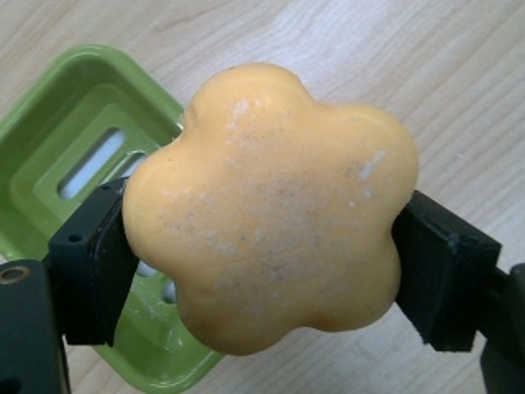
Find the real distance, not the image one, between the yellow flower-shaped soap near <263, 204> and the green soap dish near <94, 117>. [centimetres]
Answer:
Around 12.1 centimetres.
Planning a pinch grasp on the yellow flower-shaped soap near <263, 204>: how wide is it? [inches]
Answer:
I'd say 2.5 inches.
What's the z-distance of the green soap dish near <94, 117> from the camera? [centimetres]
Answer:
Somewhere near 16.4 centimetres.
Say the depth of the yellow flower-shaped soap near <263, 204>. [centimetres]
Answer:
The yellow flower-shaped soap near <263, 204> sits about 7.0 centimetres away.
